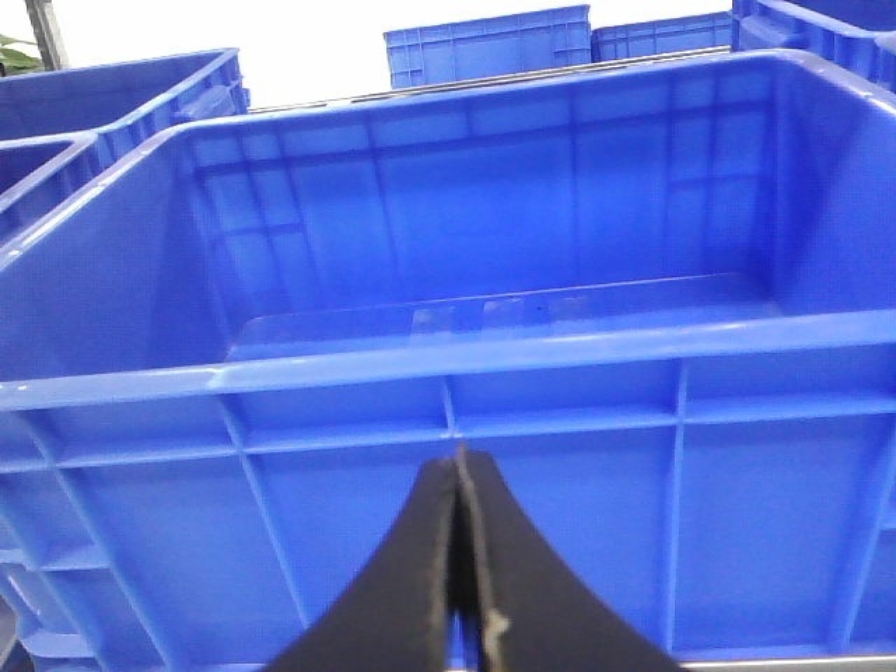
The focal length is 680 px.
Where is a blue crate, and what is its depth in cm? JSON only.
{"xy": [534, 41], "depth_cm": 130.0}
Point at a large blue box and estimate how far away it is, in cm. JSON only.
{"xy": [844, 31], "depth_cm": 46.2}
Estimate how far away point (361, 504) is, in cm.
22.6
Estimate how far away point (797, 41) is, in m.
0.529
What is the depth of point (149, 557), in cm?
24.6
